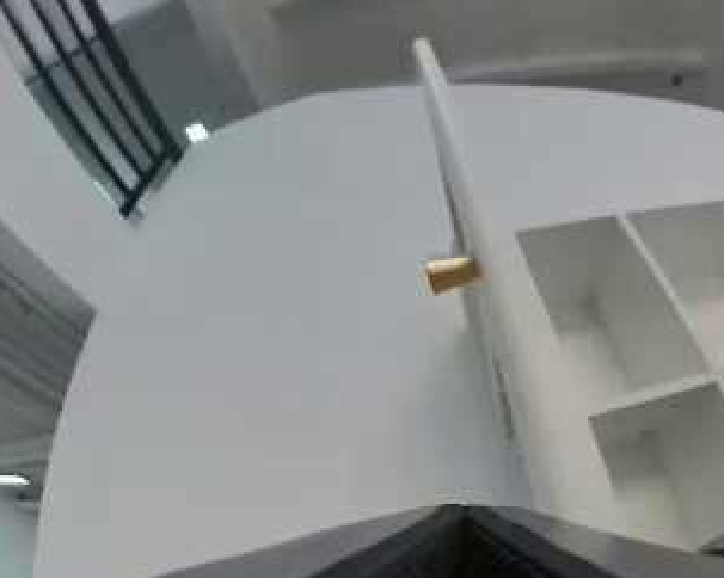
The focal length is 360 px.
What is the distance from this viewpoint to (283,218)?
48.15 inches

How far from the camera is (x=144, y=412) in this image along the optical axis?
91.5 centimetres

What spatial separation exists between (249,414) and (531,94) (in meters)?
1.557

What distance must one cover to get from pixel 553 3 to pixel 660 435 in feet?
15.345

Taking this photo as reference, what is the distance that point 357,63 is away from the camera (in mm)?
3892

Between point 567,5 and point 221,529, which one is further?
point 567,5

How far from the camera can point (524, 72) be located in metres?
3.797

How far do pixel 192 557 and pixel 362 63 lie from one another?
4.499 meters

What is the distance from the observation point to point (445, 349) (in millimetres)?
706

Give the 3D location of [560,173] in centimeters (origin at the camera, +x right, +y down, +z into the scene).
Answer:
(57.4, -36.6, 95.6)

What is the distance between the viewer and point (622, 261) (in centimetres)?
49.8

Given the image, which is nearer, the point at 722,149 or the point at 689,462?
the point at 689,462

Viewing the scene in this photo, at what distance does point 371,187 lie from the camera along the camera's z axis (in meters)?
1.175

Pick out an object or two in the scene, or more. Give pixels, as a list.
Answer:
- small brass knob [450,273]

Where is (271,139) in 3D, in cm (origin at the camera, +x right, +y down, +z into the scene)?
(-44.9, -71.0, 173.2)

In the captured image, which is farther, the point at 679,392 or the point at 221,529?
the point at 221,529

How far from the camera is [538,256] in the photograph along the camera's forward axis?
56.6cm

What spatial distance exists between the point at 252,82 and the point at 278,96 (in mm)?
504
